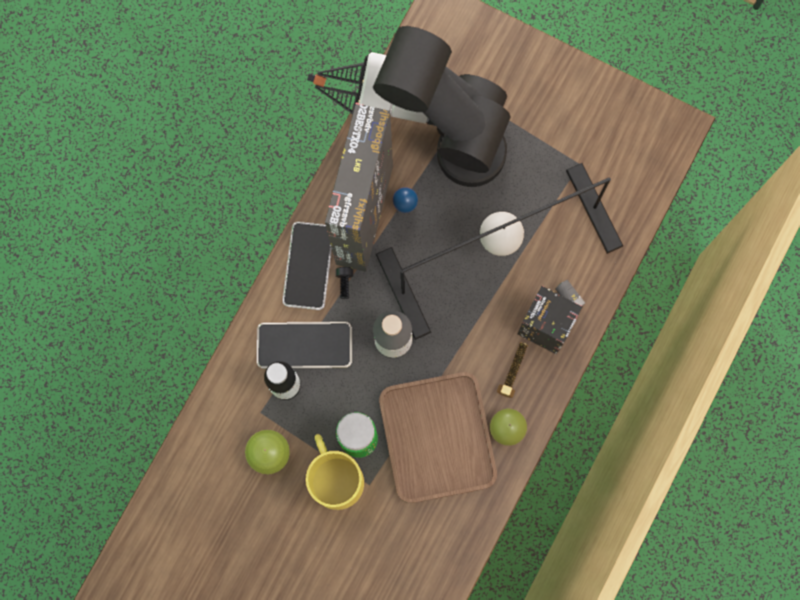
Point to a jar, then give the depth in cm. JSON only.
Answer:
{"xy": [357, 435], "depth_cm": 211.6}

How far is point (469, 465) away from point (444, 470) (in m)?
0.042

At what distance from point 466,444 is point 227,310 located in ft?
3.363

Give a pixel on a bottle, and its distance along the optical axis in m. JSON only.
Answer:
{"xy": [392, 334], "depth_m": 2.133}

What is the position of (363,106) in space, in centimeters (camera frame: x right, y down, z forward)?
(-5.5, -29.1, 205.5)

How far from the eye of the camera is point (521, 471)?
2237mm

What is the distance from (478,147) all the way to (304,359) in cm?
45.3

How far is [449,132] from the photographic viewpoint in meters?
2.160

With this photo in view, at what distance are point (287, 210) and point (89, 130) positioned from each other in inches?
19.91

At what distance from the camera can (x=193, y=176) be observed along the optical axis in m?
3.172

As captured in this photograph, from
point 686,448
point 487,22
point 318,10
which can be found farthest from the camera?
point 318,10

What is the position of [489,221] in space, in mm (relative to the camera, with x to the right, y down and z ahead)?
(142, -124, 2160)

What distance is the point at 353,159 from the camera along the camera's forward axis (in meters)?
2.039

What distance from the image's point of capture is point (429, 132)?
7.707ft

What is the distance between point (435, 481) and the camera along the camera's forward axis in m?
2.232

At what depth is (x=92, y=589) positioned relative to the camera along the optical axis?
7.244ft

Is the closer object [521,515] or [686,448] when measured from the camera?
[686,448]

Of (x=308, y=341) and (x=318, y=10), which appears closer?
(x=308, y=341)

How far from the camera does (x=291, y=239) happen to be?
2307 millimetres
